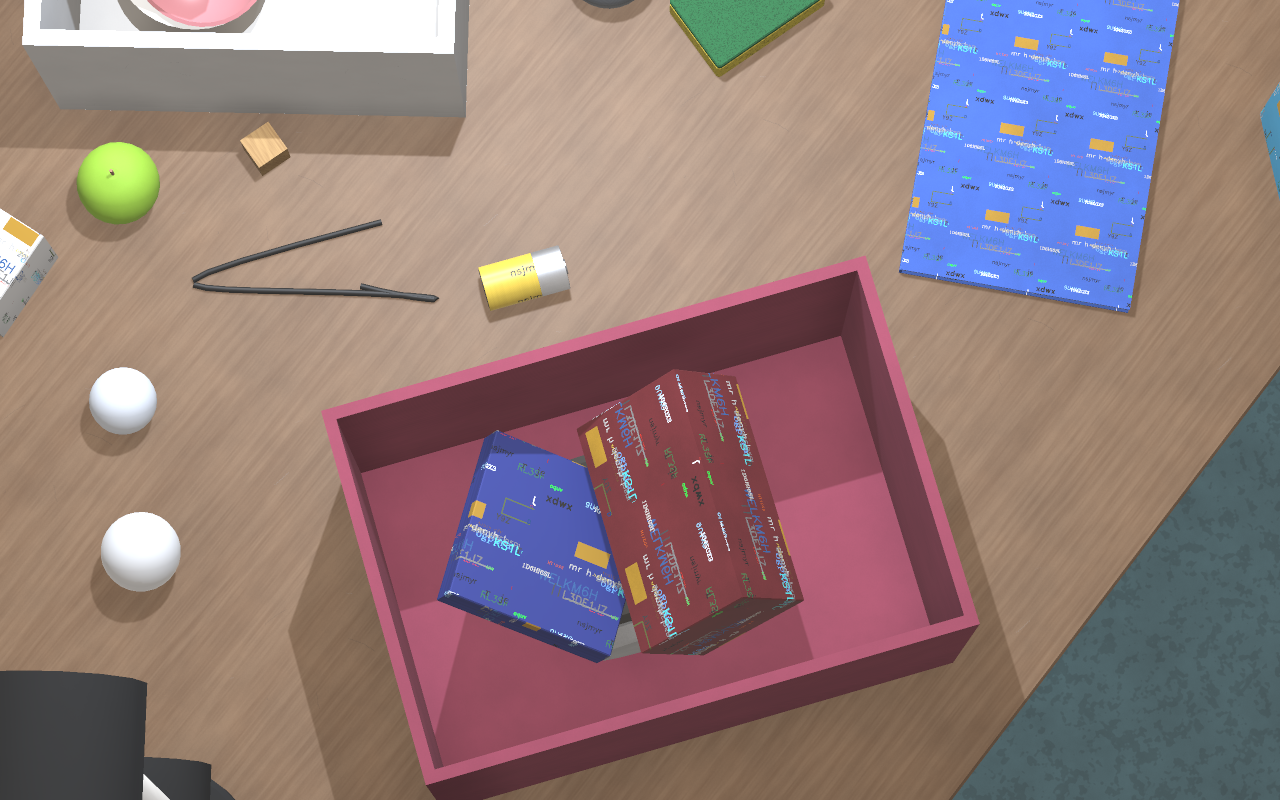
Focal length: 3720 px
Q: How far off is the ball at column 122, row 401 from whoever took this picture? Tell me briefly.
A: It's roughly 2.66 metres from the lens.
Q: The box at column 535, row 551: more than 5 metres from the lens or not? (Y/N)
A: N
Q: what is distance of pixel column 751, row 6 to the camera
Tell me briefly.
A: It's 2.73 metres away.
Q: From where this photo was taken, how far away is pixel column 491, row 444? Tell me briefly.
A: About 2.56 metres.
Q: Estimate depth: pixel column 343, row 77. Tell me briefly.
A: Close to 2.65 metres.
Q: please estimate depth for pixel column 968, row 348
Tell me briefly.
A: Maybe 2.71 metres.
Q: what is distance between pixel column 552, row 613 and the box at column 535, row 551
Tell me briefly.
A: Somewhere around 0.04 metres.
